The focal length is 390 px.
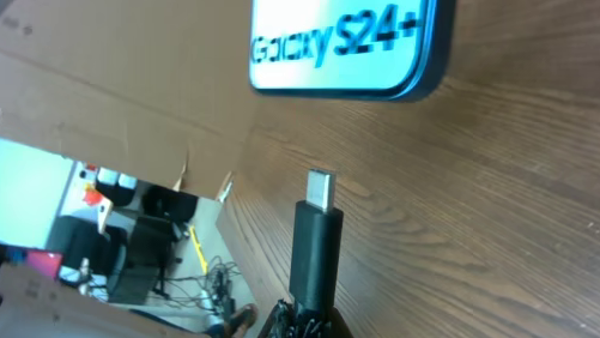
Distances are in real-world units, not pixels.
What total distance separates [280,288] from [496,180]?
371mm

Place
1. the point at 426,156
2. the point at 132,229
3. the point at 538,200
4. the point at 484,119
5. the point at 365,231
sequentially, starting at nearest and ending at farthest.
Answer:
the point at 538,200 < the point at 484,119 < the point at 426,156 < the point at 365,231 < the point at 132,229

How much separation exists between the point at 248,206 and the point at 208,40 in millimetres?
343

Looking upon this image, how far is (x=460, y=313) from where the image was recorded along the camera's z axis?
34.1 centimetres

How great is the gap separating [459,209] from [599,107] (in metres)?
0.144

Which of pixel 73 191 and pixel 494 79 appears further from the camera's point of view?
pixel 73 191

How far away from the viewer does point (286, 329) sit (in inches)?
3.00

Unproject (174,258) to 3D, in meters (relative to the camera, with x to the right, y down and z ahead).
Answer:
(-1.133, 0.810, 3.535)

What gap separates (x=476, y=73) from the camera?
410 millimetres

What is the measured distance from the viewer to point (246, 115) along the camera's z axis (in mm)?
879

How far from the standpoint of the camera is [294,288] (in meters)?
0.083

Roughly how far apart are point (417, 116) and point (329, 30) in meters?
0.397

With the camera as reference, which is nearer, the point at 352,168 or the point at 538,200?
the point at 538,200

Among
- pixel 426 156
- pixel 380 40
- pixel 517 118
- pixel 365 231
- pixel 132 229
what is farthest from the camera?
pixel 132 229

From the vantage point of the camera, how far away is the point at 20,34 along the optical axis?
66.9 centimetres

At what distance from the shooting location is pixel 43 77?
2.294 feet

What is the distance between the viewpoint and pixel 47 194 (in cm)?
340.8

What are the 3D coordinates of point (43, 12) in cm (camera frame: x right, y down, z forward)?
(-42.7, -26.0, 67.1)

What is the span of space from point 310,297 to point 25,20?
0.789m

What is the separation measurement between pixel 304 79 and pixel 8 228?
13.428 feet

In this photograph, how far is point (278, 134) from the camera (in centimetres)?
77.5

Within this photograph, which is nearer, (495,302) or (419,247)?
(495,302)

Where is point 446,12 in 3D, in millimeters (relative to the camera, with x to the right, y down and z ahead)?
(27, -29, 71)
